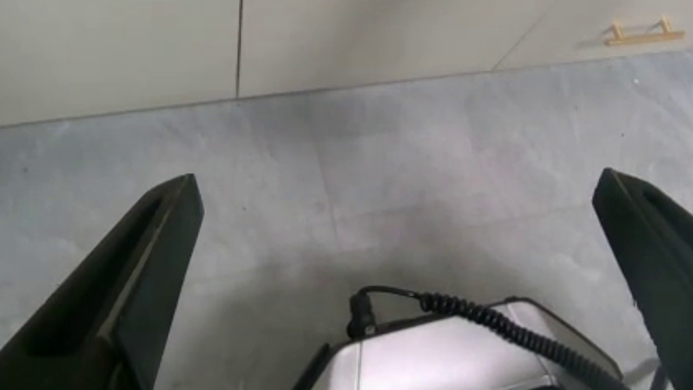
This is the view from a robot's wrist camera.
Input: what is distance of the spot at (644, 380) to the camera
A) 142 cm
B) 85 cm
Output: B)
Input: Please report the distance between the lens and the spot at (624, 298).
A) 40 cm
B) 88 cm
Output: B)
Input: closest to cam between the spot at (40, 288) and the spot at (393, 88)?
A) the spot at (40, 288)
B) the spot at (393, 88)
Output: A)
